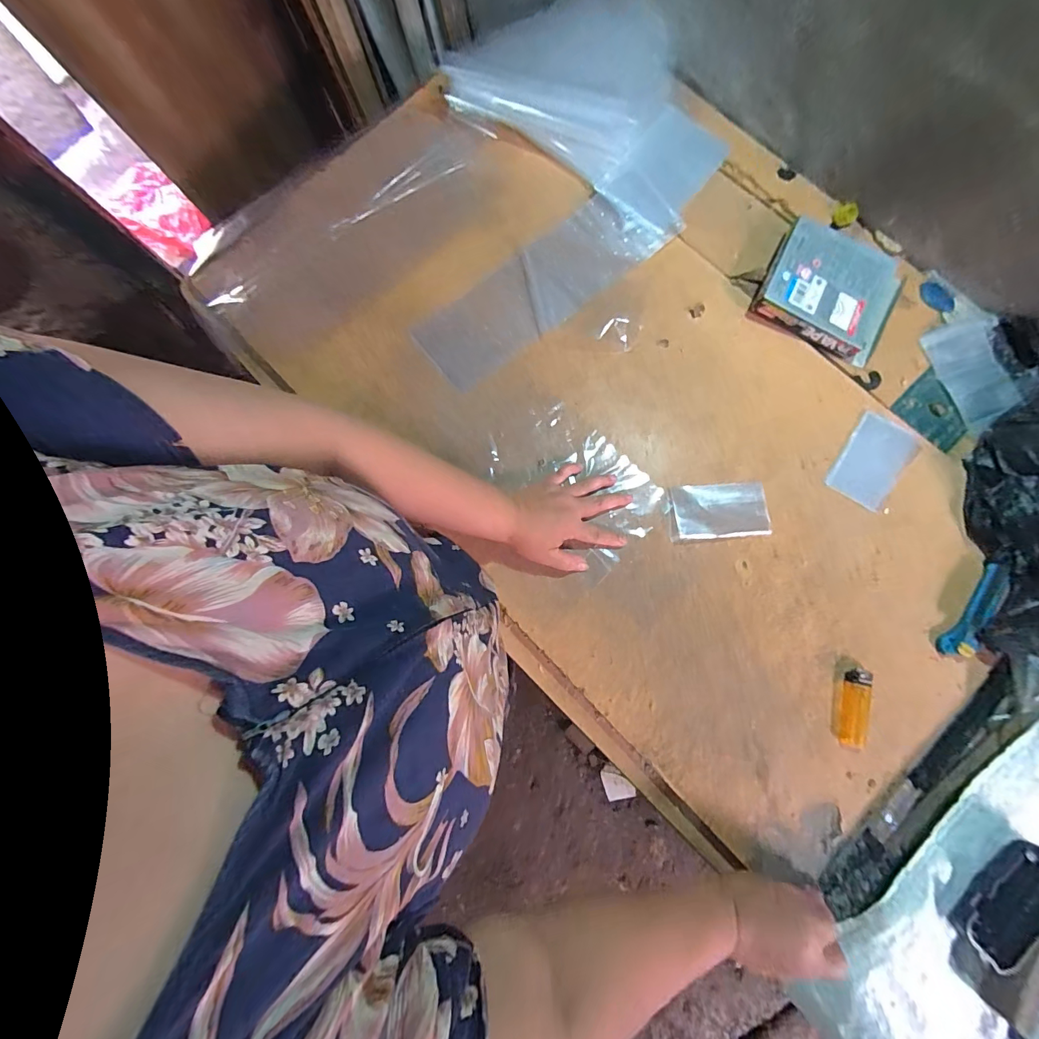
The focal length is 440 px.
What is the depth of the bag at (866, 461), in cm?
52.2
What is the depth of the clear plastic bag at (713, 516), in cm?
51.1
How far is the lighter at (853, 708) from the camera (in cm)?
46.5
